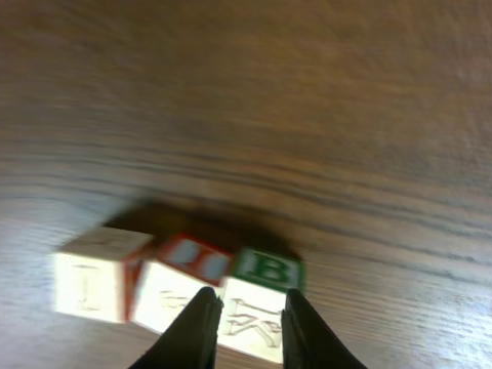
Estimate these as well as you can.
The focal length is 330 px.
(1) Picture this frame reflected across its vertical center line. On which side of the green block at (x=273, y=271), left or right, does the cube at (x=99, y=257) land?
Solution: Right
(2) If you scanned the image starting at its right edge, which would you reach last, the green block at (x=273, y=271) or the cube at (x=99, y=257)?
Solution: The cube
